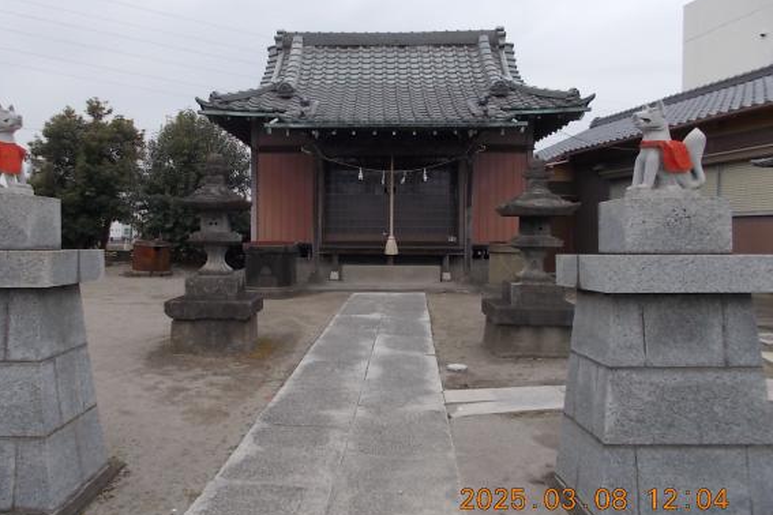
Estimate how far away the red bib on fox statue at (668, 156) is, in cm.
315.4
